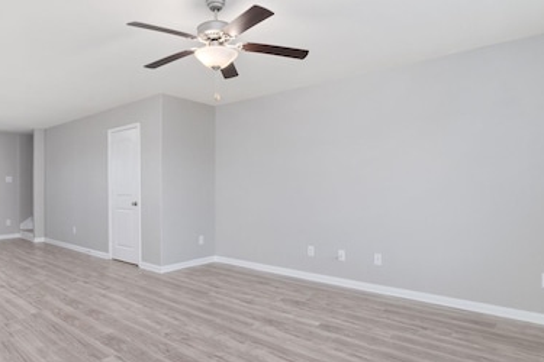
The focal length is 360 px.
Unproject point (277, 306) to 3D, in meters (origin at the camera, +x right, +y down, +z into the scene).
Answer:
(0.03, 1.26, 3.68)

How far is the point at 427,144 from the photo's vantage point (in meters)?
4.05

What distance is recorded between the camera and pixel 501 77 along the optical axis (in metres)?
3.71

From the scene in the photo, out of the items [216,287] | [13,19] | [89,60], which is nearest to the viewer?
[13,19]

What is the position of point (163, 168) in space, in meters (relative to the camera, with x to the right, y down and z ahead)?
(-1.56, -0.17, 4.95)

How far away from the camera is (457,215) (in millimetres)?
3881

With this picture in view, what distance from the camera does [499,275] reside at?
3.68 metres

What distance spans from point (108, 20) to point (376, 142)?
304cm

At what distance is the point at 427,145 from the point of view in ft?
13.3

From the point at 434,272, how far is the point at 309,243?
1433 millimetres

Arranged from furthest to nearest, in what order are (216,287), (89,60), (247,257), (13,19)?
(247,257) → (216,287) → (89,60) → (13,19)

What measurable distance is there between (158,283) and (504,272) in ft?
11.7

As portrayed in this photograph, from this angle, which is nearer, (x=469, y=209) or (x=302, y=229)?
(x=469, y=209)

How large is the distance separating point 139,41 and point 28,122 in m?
4.92

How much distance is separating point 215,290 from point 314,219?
155cm

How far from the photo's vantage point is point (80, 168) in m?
6.34

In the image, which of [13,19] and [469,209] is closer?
[13,19]

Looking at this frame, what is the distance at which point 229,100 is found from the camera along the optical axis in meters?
5.49

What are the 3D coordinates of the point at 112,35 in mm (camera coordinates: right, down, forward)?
(-1367, -1234, 2945)

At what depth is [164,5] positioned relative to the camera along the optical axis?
8.26ft

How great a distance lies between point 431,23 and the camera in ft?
10.4

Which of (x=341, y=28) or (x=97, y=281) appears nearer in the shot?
(x=341, y=28)

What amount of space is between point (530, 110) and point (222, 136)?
3697mm
